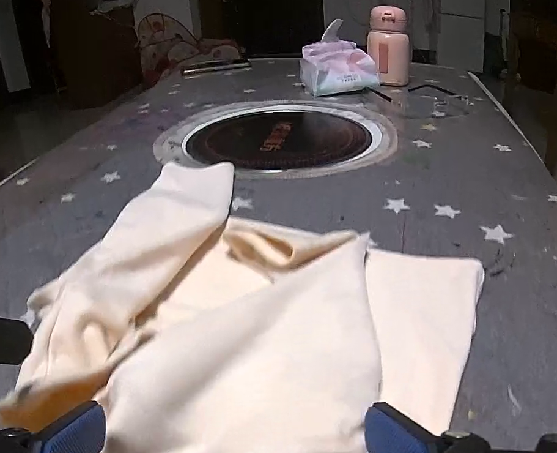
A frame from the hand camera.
Find the real distance, not the image one, between the spot at column 493, row 267 and the spot at column 427, row 445.
[1] 26cm [2] 17cm
[1] 26cm
The spot at column 63, row 243 — depth?
[1] 37cm [2] 26cm
[1] 37cm
Depth estimate for the spot at column 493, row 267, please.
[1] 32cm [2] 57cm
[1] 32cm
